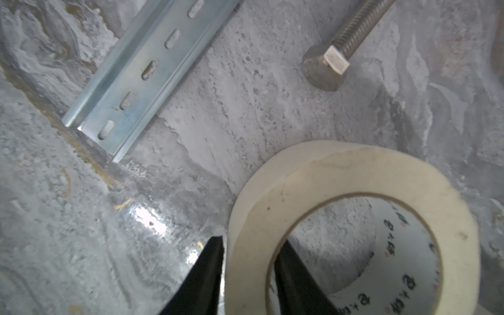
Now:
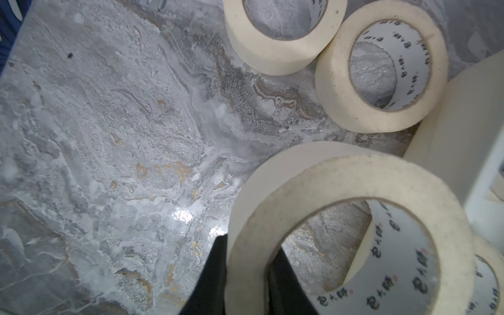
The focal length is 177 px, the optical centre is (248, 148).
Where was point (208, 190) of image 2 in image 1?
out of view
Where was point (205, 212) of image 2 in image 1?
out of view
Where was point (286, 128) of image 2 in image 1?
out of view
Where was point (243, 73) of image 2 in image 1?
hidden
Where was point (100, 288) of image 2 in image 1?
out of view
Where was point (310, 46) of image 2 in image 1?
out of view
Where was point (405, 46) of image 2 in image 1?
out of view
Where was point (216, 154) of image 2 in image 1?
out of view
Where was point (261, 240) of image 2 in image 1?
moved
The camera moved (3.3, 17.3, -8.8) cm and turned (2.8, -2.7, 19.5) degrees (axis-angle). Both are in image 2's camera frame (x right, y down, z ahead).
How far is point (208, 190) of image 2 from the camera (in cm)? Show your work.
Match in image 1: out of view, so can't triangulate
Depth: about 19.7 cm
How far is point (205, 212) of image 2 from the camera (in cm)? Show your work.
Match in image 1: out of view, so can't triangulate
Depth: about 19.8 cm
